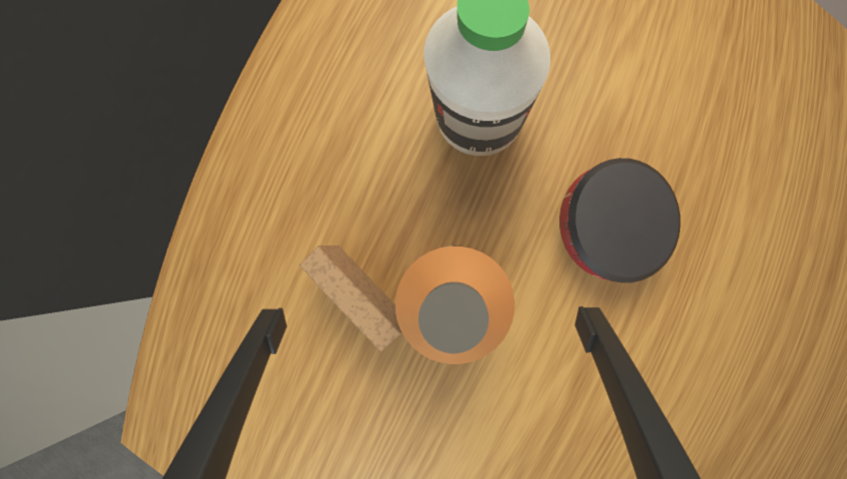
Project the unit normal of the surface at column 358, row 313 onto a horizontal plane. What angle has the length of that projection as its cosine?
about 90 degrees
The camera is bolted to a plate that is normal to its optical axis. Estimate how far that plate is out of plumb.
about 85 degrees
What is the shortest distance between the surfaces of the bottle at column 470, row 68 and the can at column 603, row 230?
about 5.2 cm
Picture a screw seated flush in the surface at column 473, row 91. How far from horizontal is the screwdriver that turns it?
about 33 degrees
